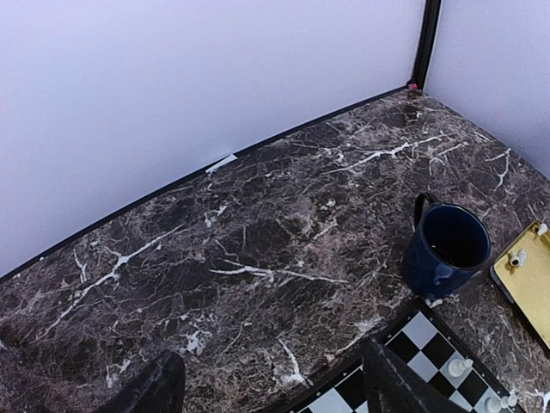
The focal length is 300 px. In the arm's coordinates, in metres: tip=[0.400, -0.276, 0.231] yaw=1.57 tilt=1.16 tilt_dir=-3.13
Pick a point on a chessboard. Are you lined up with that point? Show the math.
Chessboard: at (418, 337)
Where the gripper would land if lowered vertically: (282, 405)
Gap right in the image: about 0.151 m
Gap up in the image: about 0.055 m
Image right, in the arm's axes = (cos(yaw), sin(yaw)) = (cos(1.57), sin(1.57)) = (0.001, 1.000)
Image up, in the arm's axes = (-sin(yaw), cos(yaw)) = (-1.000, 0.001)
Move = gap right * image right + gap up * image up = 0.151 * (0.001, 1.000) + 0.055 * (-1.000, 0.001) = (-0.055, 0.151) m
Goal = tip + move = (0.400, -0.276) + (-0.055, 0.151) = (0.345, -0.125) m
Length of the move = sqrt((-0.055)^2 + 0.151^2) = 0.161 m
Lined up (within 0.02 m)? 0.161 >= 0.02, so no
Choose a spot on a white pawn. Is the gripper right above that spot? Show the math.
White pawn: at (459, 366)
Where the gripper would land if lowered vertically: (282, 405)
Gap right in the image: about 0.190 m
Gap up in the image: about 0.012 m
Image right, in the arm's axes = (cos(yaw), sin(yaw)) = (cos(1.57), sin(1.57)) = (0.001, 1.000)
Image up, in the arm's axes = (-sin(yaw), cos(yaw)) = (-1.000, 0.001)
Move = gap right * image right + gap up * image up = 0.190 * (0.001, 1.000) + 0.012 * (-1.000, 0.001) = (-0.012, 0.190) m
Goal = tip + move = (0.400, -0.276) + (-0.012, 0.190) = (0.388, -0.086) m
Length of the move = sqrt((-0.012)^2 + 0.190^2) = 0.190 m
Lined up (within 0.02 m)? 0.190 >= 0.02, so no
